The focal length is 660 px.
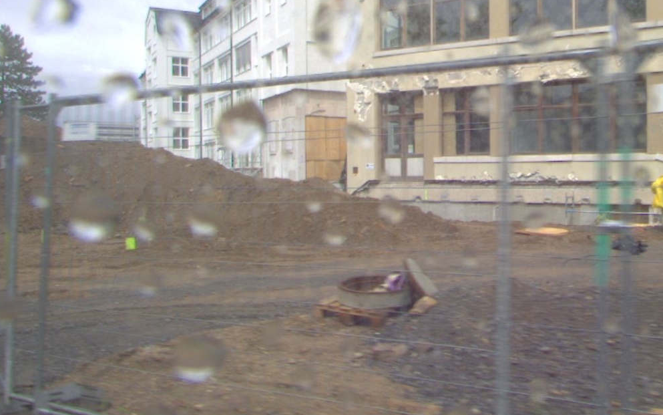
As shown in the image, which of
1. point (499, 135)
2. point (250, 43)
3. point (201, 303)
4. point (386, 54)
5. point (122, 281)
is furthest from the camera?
point (250, 43)

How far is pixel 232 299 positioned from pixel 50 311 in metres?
2.05

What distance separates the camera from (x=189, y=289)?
9.68m

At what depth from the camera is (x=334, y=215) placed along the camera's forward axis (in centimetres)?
1582

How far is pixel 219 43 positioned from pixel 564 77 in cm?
5327

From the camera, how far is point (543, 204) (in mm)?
22838

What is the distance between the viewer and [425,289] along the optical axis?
646 centimetres

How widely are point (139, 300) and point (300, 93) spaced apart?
31.3m

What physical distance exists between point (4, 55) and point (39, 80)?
14.4 ft

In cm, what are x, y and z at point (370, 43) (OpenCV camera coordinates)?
(165, -656, 2724)

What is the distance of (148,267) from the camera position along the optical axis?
38.2 ft

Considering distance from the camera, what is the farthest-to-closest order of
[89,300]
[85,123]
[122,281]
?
[122,281], [89,300], [85,123]

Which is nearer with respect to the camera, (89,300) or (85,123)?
(85,123)

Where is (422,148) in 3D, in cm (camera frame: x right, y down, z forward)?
(371, -229, 2625)

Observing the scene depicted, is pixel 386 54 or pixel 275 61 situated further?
pixel 275 61

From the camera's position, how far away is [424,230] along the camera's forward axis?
54.9ft

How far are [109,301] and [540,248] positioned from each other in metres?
8.50

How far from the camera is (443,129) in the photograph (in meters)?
25.5

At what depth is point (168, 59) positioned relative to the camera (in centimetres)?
8018

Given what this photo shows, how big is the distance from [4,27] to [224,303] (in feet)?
255

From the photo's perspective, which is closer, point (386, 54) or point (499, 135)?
point (499, 135)

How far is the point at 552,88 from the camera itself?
2308 cm

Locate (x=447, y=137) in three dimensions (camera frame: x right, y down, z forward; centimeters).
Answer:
(457, -265, 2552)
